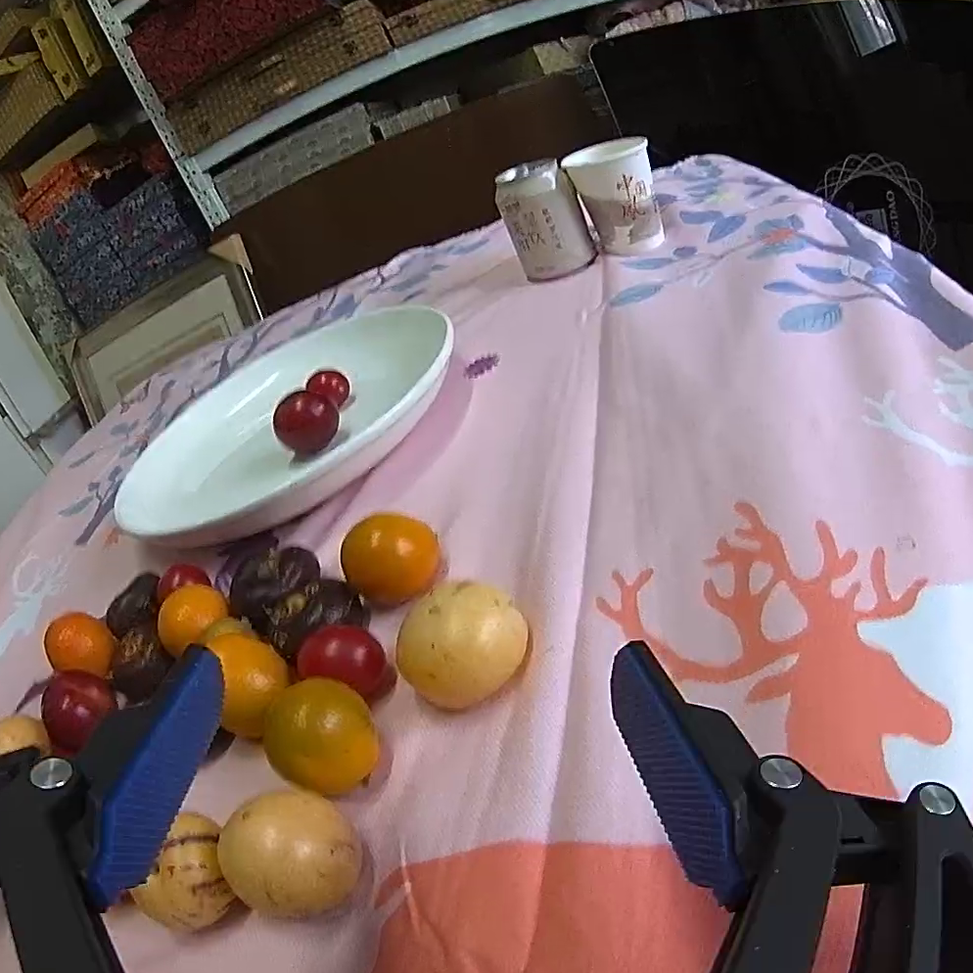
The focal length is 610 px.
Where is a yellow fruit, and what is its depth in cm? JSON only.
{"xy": [462, 644], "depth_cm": 17.7}
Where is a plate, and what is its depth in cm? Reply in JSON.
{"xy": [217, 476], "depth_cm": 41.8}
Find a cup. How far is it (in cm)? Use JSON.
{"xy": [609, 175], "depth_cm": 39.0}
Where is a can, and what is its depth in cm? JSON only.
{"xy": [538, 202], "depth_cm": 42.1}
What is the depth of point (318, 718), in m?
0.172
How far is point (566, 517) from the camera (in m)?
0.236
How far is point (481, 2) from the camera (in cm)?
89.5
